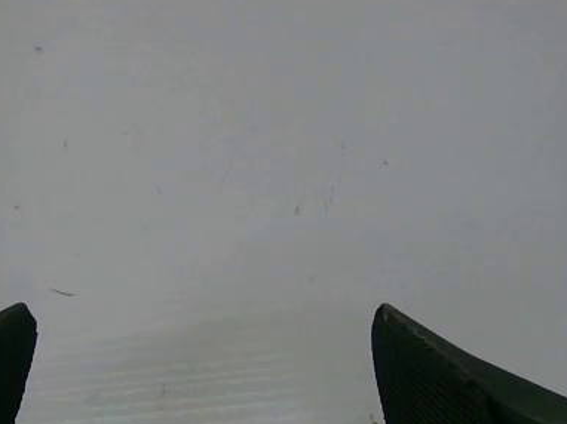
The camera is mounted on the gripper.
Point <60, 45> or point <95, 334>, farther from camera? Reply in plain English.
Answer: Point <60, 45> sits farther back.
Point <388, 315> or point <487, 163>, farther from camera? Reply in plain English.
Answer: Point <487, 163> sits farther back.
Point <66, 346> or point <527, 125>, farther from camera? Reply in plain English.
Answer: Point <527, 125> sits farther back.
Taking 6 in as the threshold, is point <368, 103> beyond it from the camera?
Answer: Yep
